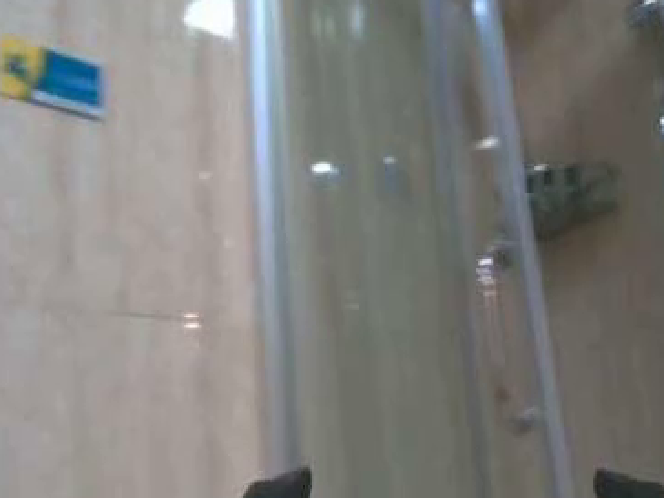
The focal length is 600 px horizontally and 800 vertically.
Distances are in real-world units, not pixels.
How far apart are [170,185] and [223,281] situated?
0.404 ft

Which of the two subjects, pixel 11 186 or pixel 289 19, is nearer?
pixel 11 186

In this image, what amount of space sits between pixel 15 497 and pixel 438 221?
0.509 metres

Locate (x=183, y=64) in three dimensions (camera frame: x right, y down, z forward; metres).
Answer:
(-0.214, -0.205, 0.943)

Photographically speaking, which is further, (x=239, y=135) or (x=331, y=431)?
(x=239, y=135)

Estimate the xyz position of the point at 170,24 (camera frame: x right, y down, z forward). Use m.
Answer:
(-0.232, -0.250, 0.948)

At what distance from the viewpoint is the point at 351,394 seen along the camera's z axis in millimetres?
759

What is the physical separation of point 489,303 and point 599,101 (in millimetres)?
977

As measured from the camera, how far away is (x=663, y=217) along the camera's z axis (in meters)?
1.211

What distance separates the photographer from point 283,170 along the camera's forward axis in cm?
93.9

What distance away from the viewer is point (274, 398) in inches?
33.77

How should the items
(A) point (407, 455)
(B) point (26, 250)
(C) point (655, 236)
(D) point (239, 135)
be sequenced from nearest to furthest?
1. (A) point (407, 455)
2. (B) point (26, 250)
3. (D) point (239, 135)
4. (C) point (655, 236)

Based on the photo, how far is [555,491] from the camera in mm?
530

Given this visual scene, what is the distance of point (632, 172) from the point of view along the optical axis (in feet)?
4.211

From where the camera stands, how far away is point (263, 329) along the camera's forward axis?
2.921 feet

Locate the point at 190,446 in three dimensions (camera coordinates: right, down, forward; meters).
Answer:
(-0.179, 0.192, 0.805)

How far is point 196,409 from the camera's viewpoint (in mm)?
822

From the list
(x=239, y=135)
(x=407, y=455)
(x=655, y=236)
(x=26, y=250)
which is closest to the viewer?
(x=407, y=455)

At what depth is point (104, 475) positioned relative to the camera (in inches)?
29.23

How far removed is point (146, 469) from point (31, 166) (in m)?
0.307

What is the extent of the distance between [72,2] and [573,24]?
113.3 centimetres

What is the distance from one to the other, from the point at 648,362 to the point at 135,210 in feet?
3.401

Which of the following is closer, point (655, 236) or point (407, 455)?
point (407, 455)
